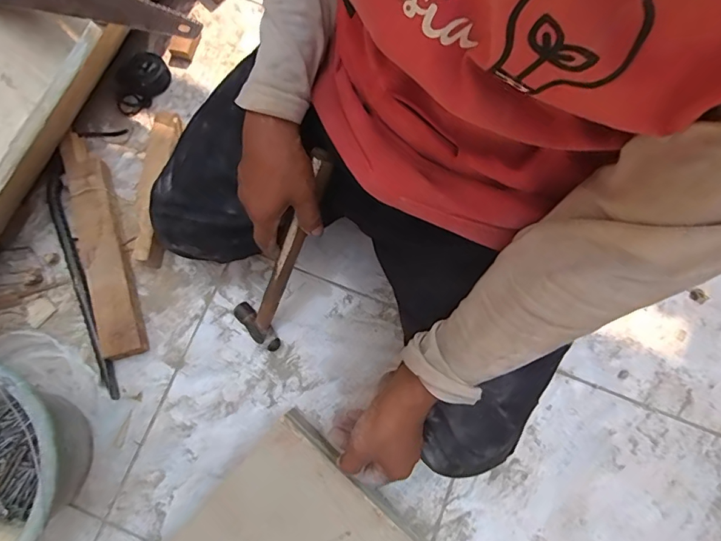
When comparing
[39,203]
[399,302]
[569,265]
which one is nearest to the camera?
[569,265]

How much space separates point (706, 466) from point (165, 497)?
28.05 inches

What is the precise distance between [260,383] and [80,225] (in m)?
0.34

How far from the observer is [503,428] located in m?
0.48

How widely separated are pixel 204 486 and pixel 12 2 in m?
0.69

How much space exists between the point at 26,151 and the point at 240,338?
0.35m

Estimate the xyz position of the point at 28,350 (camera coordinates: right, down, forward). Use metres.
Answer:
(-0.466, 0.112, 0.623)

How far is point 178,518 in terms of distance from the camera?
579 millimetres

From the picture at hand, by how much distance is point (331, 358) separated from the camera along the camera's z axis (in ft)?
2.09

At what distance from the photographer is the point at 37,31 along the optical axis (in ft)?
1.98

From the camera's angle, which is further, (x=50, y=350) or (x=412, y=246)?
(x=50, y=350)

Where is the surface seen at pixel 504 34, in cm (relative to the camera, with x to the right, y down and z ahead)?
(7.4, -12.3, 23.9)

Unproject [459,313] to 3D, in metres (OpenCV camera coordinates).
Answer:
(0.090, 0.039, 0.418)

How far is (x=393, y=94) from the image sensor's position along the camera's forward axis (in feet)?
1.10

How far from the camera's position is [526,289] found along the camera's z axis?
1.179 ft

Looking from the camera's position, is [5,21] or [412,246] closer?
[412,246]

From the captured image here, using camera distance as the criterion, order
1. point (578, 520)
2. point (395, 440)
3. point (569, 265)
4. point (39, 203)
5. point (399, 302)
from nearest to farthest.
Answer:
point (569, 265)
point (395, 440)
point (399, 302)
point (578, 520)
point (39, 203)

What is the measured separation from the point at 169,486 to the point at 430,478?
34.2 cm

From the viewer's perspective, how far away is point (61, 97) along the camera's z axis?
566mm

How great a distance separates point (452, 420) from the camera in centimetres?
48.4

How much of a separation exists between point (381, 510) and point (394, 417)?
165 millimetres

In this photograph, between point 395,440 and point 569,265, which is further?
point 395,440

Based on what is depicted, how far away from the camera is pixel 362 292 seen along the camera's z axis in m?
0.66
